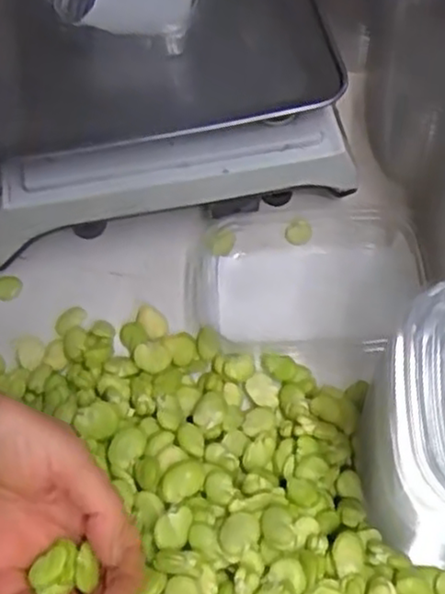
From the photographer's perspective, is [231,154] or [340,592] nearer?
[340,592]

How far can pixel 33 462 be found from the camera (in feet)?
1.066

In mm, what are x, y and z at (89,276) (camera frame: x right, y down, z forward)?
(-100, -16, 534)

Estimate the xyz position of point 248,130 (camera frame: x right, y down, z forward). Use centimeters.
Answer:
(1.8, -11.5, 47.0)

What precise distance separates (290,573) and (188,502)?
67 millimetres

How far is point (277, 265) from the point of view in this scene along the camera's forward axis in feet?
1.714

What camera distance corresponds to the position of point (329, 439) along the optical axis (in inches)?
17.56

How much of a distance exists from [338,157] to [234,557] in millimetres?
261

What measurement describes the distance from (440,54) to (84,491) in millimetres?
404

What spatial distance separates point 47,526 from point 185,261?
230mm

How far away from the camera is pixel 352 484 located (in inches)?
17.51

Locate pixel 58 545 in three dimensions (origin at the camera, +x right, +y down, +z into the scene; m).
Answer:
(-0.076, 0.114, 0.341)

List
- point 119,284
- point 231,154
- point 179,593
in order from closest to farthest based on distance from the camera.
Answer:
point 179,593 < point 231,154 < point 119,284

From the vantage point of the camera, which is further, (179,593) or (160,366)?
(160,366)

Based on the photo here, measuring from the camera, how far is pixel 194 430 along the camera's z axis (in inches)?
17.65

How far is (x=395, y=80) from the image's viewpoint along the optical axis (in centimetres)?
50.2

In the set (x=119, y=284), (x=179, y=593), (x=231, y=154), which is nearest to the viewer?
(x=179, y=593)

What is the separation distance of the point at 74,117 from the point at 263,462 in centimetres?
25.9

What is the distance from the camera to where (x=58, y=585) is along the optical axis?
13.29 inches

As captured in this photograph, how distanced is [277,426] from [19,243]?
222 millimetres

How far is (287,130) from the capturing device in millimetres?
470

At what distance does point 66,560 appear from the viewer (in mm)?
337

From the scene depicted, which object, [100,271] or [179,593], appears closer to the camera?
[179,593]
